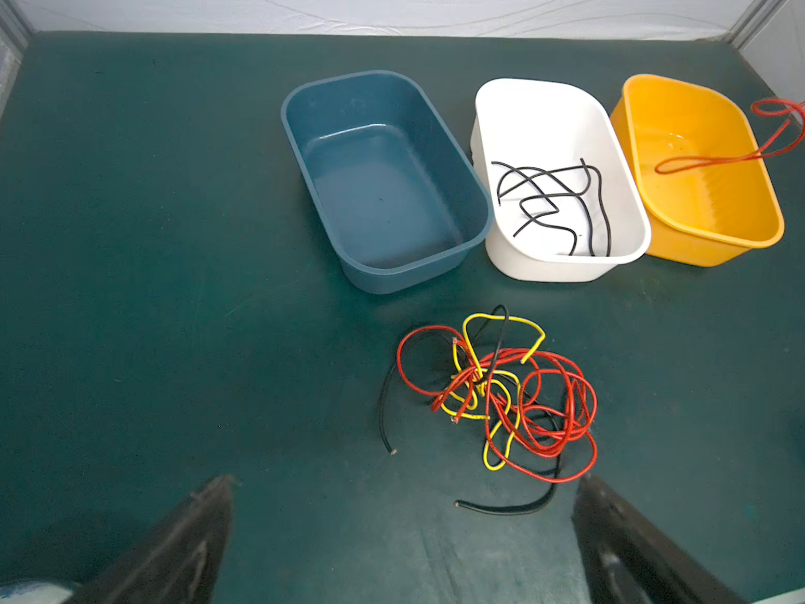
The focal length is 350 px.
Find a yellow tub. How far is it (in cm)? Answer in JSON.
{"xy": [713, 209], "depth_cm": 45.5}
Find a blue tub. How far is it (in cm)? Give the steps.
Position in the image: (401, 198)
Opposite edges: (315, 203), (457, 143)
Size in pixels = sqrt((457 - 315)^2 + (203 - 143)^2) = 154 px
Actual size: about 16.9 cm
Distance from the camera = focal length * actual size / size in pixels = 350 * 16.9 / 154 = 38.4 cm
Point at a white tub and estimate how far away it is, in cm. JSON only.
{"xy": [543, 124], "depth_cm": 47.0}
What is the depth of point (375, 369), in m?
0.335
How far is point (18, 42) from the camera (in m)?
0.466
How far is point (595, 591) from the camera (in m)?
0.087
